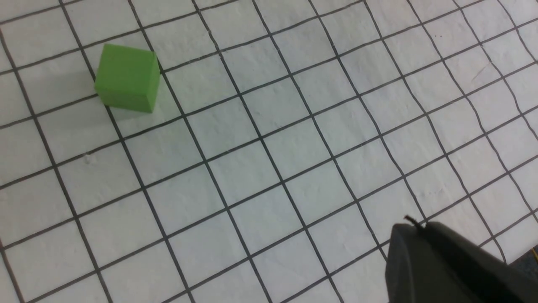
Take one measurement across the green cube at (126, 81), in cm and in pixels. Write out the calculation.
True size ≈ 4.4 cm
Edges: (122, 107), (133, 48)
Apparent size = sqrt((133 - 122)^2 + (107 - 48)^2) = 60 px
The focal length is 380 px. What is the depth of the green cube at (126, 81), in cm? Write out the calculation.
Depth = focal length * true size / apparent size = 380 * 4.4 / 60 = 27.9 cm
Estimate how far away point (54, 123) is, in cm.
27.4
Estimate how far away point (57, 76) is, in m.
0.28
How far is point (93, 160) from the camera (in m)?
0.27
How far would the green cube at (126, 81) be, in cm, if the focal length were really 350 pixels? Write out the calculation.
Depth = focal length * true size / apparent size = 350 * 4.4 / 60 = 25.7 cm
